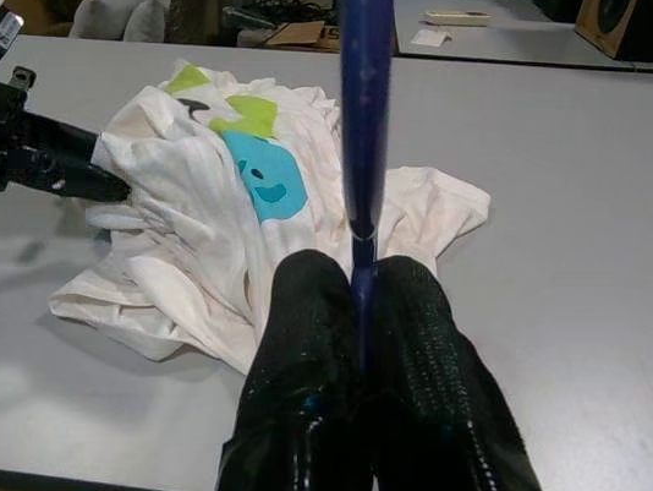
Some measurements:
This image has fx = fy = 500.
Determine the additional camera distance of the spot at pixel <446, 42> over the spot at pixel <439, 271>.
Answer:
50.2cm
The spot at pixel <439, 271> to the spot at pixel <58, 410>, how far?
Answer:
24.5cm
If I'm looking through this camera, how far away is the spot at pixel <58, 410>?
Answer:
24.8cm
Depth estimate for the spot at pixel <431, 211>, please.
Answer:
37.4cm
